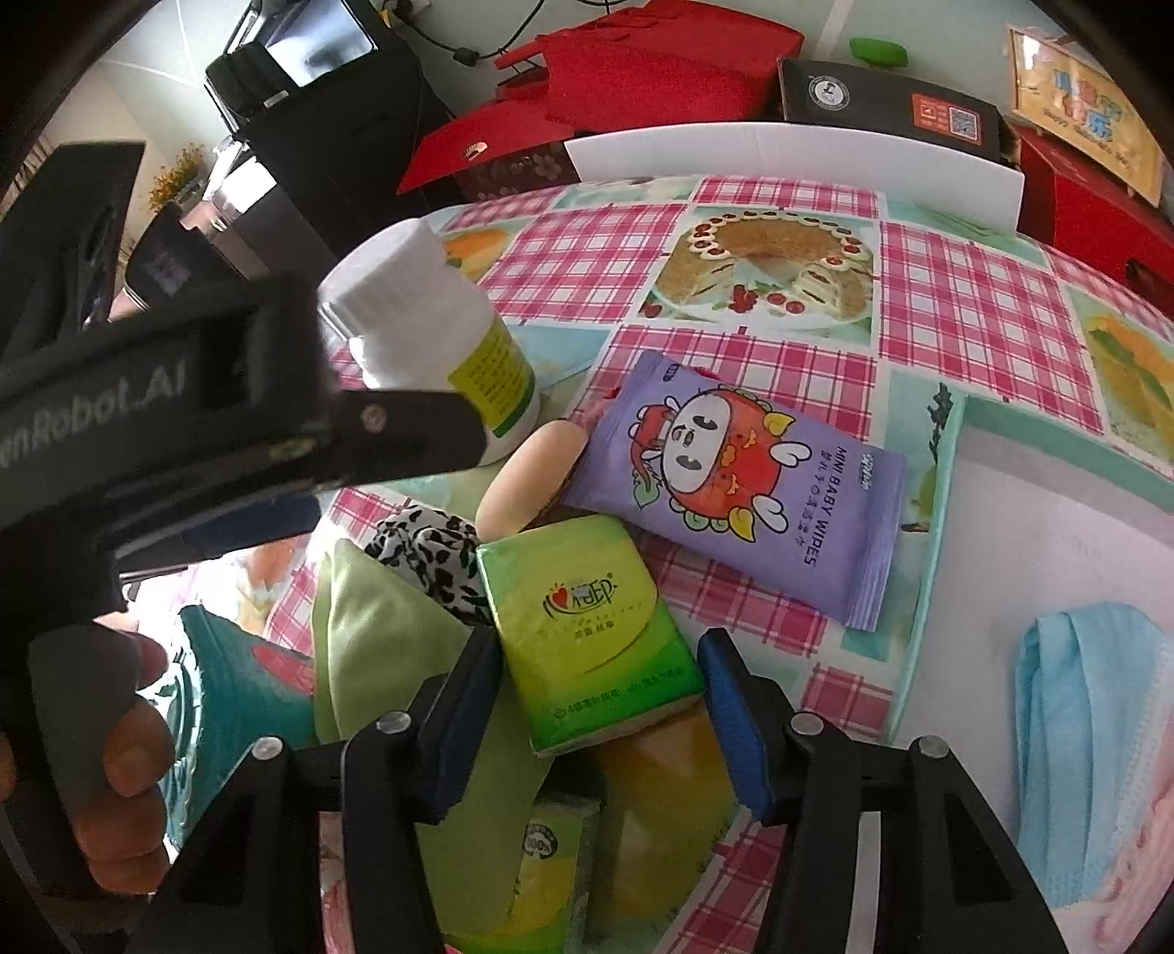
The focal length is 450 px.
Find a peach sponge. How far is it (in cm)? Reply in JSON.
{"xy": [529, 478], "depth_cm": 13.2}
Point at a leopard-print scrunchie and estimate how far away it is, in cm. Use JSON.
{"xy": [426, 544], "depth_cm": 14.3}
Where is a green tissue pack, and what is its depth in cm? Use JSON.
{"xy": [588, 624], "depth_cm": 11.7}
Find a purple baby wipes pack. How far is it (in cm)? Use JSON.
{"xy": [742, 485], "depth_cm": 12.7}
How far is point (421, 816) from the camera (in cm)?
6.0
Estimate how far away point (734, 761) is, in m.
0.079
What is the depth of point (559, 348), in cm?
21.8
